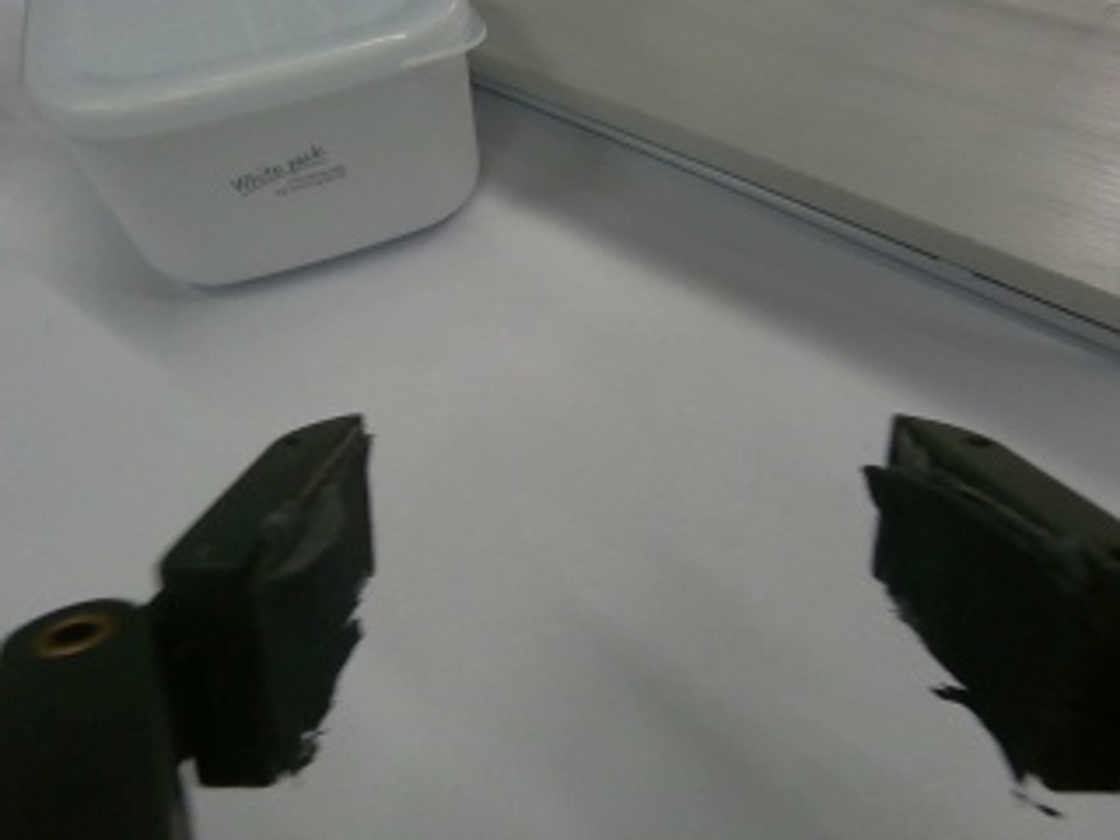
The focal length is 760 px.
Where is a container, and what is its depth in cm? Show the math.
Location: (253, 134)
Endpoints: (68, 143), (477, 143)
Apparent span = 477 − 68 = 409 px
Actual span ≈ 10.5 cm
Distance = focal length × actual span / apparent span = 760 × 10.5 / 409 = 19.5 cm
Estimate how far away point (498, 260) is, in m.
0.229
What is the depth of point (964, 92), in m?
0.244
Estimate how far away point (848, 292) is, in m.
0.214
